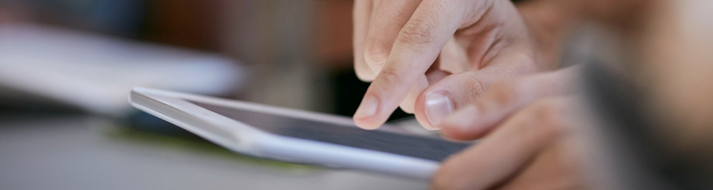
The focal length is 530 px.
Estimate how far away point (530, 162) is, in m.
0.243
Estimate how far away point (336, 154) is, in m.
0.230
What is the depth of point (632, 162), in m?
0.206
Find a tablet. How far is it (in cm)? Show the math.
Pixel: (297, 133)
Edges: (129, 101), (468, 144)
Size in pixels = √((468 − 129)² + (144 − 101)²) = 342 px
Real size ≈ 17.0 cm
Depth = focal length × real size ÷ size in pixels = 530 × 17.0 ÷ 342 = 26.3 cm
